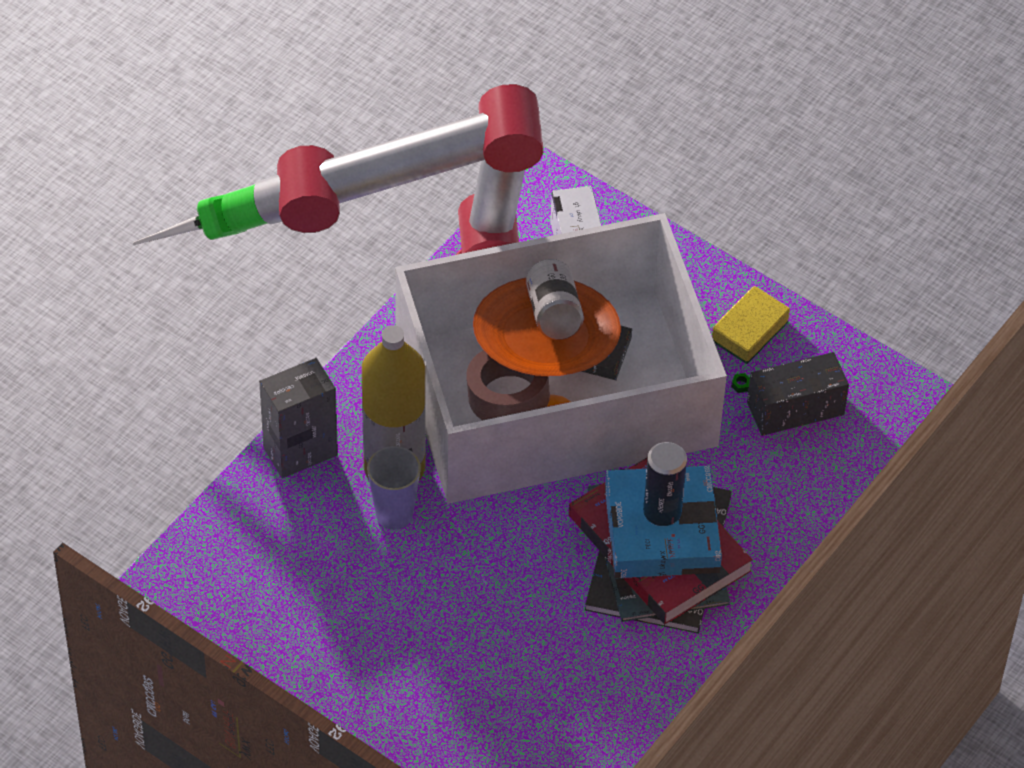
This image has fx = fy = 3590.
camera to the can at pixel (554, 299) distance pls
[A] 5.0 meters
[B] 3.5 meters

A

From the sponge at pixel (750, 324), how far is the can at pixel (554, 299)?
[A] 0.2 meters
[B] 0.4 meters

B

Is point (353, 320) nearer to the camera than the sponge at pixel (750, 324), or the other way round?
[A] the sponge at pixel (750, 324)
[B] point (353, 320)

A

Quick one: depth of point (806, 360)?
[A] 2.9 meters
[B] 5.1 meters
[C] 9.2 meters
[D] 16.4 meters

B

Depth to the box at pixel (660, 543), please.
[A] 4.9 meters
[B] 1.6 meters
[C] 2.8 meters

A

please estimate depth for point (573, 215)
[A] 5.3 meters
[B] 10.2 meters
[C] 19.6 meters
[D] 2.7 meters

A

